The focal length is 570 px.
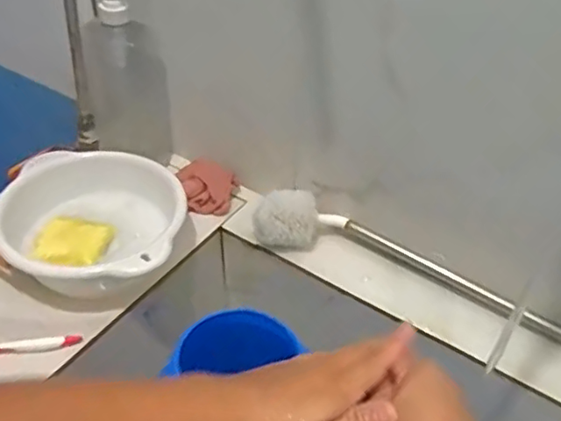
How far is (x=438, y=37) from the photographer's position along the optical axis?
592mm

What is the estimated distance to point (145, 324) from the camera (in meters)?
0.72

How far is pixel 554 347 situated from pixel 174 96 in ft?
1.87

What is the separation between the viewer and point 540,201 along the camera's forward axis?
62.4cm

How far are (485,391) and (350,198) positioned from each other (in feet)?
0.92

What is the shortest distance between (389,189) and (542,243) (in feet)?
0.62

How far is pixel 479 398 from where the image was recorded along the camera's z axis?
0.63 meters

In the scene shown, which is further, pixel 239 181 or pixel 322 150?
pixel 239 181

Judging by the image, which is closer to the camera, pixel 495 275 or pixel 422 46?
pixel 422 46

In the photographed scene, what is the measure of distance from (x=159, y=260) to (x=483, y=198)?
1.227 feet

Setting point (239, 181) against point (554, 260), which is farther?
point (239, 181)

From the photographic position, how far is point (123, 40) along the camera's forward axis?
2.308 ft

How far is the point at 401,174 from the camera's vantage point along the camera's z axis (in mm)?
691

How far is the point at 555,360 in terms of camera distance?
0.63 metres

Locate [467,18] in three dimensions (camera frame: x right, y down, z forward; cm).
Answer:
(19.5, -20.0, 58.3)

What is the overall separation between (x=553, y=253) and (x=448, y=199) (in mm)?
133

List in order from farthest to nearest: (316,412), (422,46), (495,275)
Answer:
(495,275)
(422,46)
(316,412)

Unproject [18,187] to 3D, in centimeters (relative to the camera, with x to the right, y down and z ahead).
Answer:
(-30.7, -2.7, 69.0)

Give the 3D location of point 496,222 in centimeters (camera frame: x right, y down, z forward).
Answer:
(25.3, 1.4, 65.3)

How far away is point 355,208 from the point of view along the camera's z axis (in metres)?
0.74

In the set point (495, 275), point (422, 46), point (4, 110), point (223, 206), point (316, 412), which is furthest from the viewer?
point (4, 110)

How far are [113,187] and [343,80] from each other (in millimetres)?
332

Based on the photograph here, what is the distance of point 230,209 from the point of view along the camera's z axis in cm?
78.7
